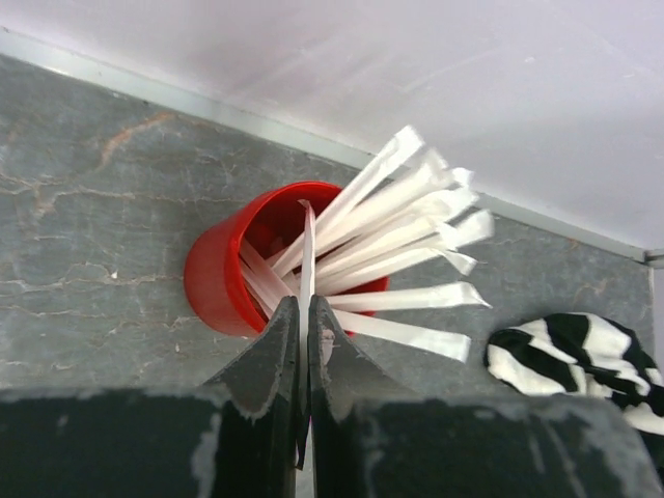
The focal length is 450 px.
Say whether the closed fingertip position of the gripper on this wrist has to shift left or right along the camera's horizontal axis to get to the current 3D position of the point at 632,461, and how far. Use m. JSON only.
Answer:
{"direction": "right", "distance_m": 0.030}

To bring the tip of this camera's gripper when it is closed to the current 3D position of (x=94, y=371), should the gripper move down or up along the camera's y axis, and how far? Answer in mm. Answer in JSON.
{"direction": "down", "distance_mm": 77}

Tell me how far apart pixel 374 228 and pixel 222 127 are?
0.21 meters

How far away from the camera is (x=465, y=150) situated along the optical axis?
48.3 cm

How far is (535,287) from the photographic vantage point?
1.983ft

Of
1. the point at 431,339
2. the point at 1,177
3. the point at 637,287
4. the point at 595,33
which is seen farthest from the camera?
the point at 637,287

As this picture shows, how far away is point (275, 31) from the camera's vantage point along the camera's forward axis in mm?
330

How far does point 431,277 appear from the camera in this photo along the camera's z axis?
0.52 meters

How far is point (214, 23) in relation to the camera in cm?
32.6

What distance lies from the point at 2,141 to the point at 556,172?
538mm

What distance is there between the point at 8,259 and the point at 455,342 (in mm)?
320

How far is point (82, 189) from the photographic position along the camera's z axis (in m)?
0.35

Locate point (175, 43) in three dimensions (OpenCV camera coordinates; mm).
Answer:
(-125, -165, 352)

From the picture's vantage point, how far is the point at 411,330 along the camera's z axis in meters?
0.26

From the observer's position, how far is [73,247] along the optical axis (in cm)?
34.3

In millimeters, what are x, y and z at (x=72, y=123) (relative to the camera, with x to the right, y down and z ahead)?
(-211, -102, 353)

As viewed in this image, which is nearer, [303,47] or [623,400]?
[303,47]

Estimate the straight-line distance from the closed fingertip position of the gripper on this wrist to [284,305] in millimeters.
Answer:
18

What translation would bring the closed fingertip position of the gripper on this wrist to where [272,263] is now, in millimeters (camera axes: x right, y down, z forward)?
(-35, -9, 179)

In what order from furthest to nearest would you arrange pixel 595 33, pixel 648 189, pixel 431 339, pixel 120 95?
1. pixel 648 189
2. pixel 120 95
3. pixel 595 33
4. pixel 431 339

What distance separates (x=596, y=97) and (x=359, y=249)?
0.24 m

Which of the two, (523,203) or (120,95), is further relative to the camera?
(523,203)

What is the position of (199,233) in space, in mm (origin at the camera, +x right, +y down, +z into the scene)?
(-117, -13, 393)

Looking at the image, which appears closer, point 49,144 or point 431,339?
point 431,339

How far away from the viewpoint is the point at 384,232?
281mm

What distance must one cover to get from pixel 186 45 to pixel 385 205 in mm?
217

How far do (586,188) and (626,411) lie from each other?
10.97 inches
